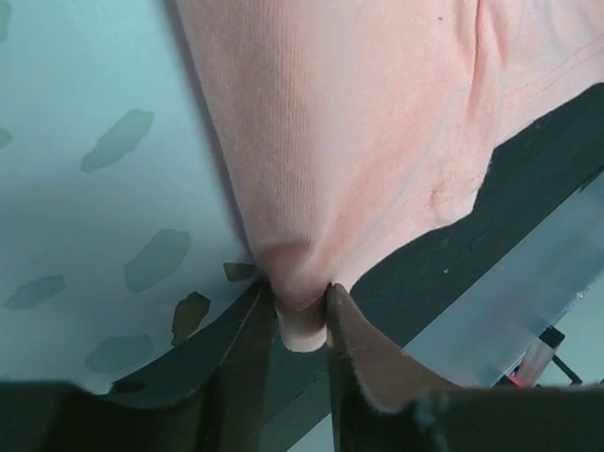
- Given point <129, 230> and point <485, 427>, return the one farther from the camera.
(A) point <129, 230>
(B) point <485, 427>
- (A) point <129, 230>
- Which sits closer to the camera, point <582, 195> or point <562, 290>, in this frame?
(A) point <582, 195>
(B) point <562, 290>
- (A) point <582, 195>
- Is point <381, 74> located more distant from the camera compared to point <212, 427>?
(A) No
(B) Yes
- (B) Yes
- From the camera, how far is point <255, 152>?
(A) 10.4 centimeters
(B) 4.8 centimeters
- (A) 10.4 centimeters
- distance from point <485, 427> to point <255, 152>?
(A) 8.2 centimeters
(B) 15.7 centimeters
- (A) 8.2 centimeters
